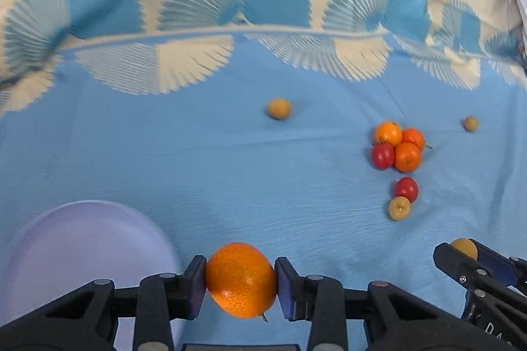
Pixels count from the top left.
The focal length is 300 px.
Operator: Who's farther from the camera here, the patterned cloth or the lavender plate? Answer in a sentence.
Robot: The patterned cloth is further.
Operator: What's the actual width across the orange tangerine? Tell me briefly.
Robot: Around 1.2 inches across.
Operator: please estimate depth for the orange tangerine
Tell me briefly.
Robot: Depth: 4.8 inches.
